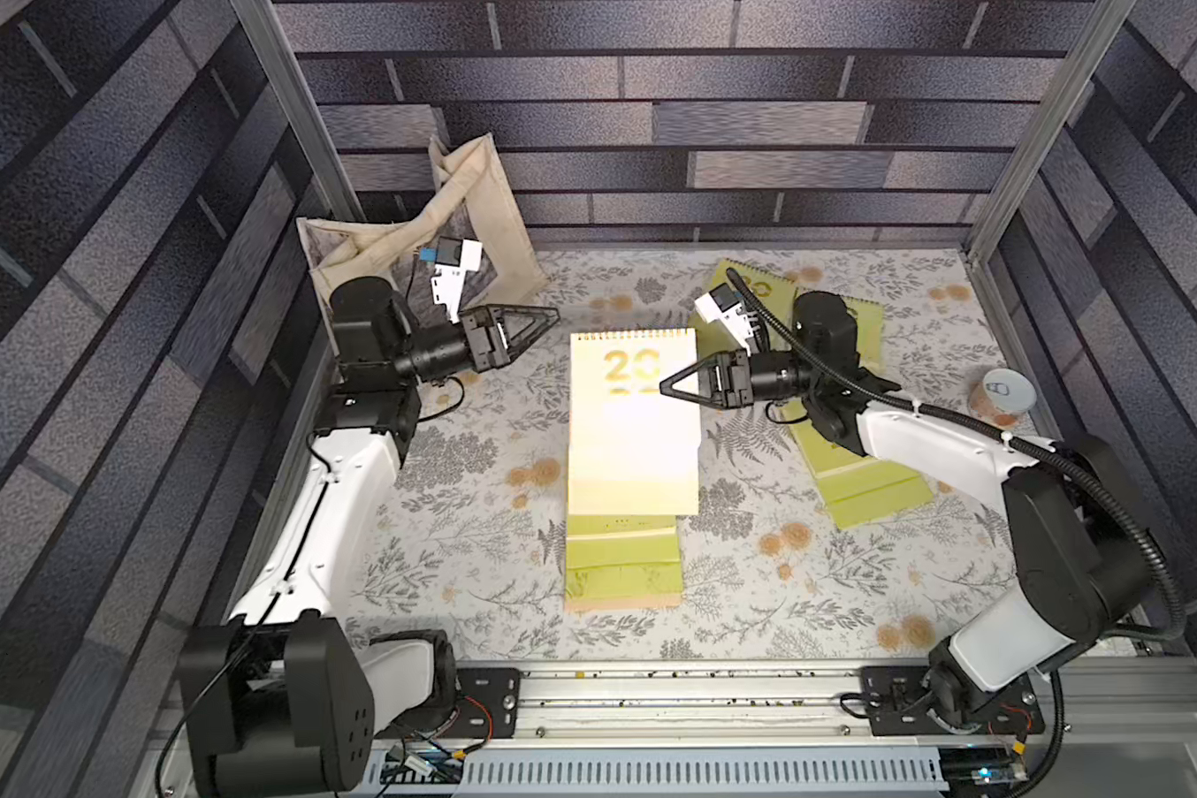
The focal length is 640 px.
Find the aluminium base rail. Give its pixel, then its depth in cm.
(568, 708), 76.9 cm
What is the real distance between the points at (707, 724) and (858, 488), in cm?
37.2
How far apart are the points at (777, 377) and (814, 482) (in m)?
0.29
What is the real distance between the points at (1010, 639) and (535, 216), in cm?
96.6
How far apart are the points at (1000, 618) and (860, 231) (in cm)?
82.4
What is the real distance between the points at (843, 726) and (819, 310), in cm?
48.6
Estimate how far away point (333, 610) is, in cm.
43.6
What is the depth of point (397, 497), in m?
0.93
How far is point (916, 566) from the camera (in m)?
0.86
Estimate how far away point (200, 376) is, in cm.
80.8
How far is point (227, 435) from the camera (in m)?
0.87
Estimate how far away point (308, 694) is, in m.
0.40
